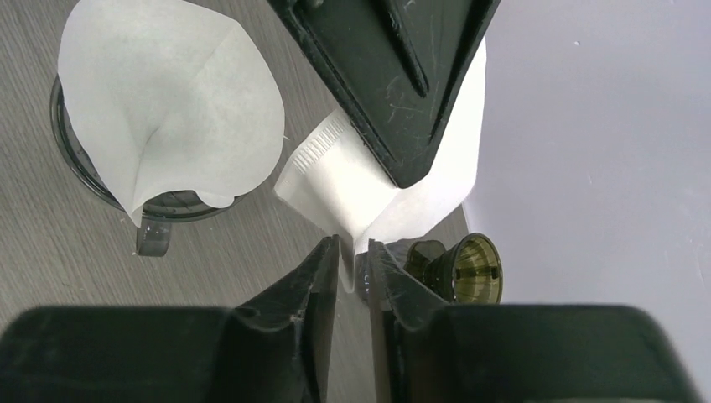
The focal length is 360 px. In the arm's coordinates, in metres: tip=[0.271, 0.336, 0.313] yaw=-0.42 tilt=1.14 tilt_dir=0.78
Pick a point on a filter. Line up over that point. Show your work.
Filter: at (352, 185)
Where the gripper would land: (350, 243)
Gap right in the picture ≈ -0.013 m
Gap up in the picture ≈ 0.021 m
Picture right, in the arm's axes = (cos(yaw), sin(yaw)) = (cos(-0.42), sin(-0.42)) = (0.913, -0.408)
Picture up, in the arm's axes = (-sin(yaw), cos(yaw)) = (0.408, 0.913)
Move = gap right * picture right + gap up * picture up = -0.013 * (0.913, -0.408) + 0.021 * (0.408, 0.913) = (-0.003, 0.024) m
Target = tip + move = (0.271, 0.336) + (-0.003, 0.024) = (0.268, 0.360) m
Length of the move = sqrt((-0.003)^2 + 0.024^2) = 0.024 m
Lined up already (within 0.02 m)? 0.024 >= 0.02, so no
